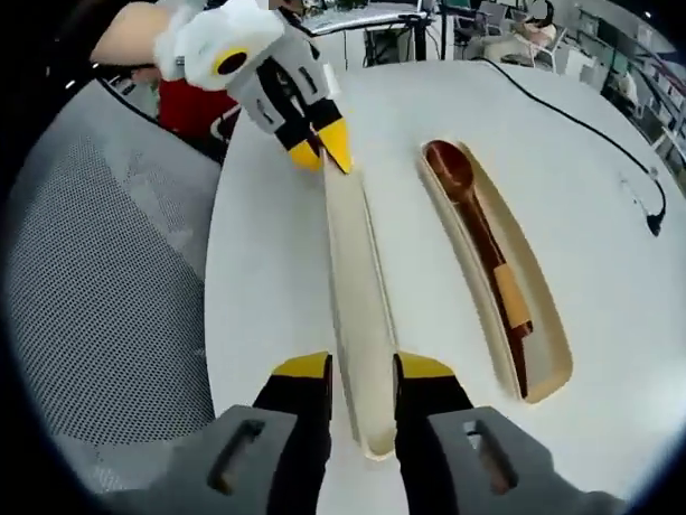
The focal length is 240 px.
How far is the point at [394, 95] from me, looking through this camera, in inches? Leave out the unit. 11.8
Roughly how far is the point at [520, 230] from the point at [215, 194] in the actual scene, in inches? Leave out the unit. 13.6
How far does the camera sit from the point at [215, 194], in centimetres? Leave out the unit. 28.0
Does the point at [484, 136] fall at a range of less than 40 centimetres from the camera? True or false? true
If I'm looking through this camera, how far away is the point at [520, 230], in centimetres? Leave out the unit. 14.2
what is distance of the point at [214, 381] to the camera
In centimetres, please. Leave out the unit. 16.0
